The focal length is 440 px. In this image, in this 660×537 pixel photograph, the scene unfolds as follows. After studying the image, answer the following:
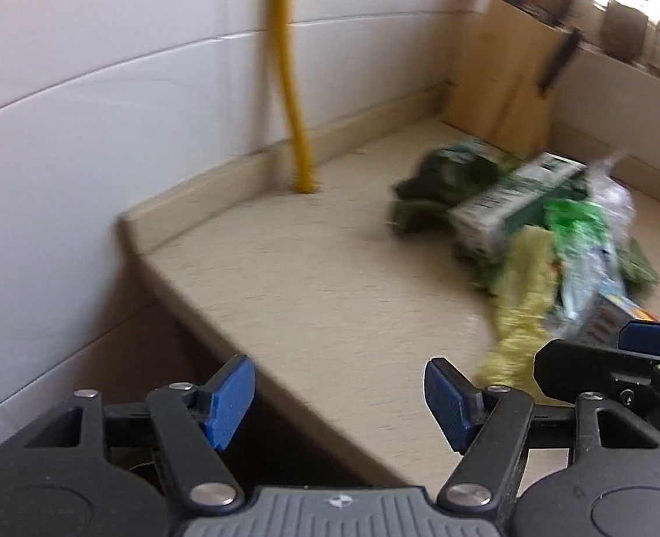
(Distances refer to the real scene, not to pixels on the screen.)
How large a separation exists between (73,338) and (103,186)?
15.5 centimetres

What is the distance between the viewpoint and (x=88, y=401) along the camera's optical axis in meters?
0.083

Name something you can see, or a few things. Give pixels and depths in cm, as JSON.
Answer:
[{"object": "knife block", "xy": [506, 86], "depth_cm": 53.8}, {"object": "beige counter", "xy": [313, 268], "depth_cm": 37.7}]

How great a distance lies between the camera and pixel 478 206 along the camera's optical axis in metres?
0.374

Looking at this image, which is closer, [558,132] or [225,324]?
[225,324]

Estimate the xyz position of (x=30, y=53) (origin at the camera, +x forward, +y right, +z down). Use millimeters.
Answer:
(232, -219, -155)

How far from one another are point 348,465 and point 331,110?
0.410 meters

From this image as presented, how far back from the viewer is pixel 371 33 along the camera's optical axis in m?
0.497

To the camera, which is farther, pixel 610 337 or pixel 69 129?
pixel 69 129

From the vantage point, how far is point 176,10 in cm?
30.4

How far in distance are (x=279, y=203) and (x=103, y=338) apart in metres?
0.233

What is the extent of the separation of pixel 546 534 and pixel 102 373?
0.467 metres

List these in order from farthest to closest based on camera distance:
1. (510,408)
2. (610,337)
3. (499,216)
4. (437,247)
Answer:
(437,247), (499,216), (610,337), (510,408)

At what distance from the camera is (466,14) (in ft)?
2.066

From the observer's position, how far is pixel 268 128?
447mm

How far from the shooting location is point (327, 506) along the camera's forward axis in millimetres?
58

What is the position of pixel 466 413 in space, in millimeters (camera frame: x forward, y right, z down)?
(93, 32, 34)

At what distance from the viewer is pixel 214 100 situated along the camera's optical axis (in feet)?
1.249
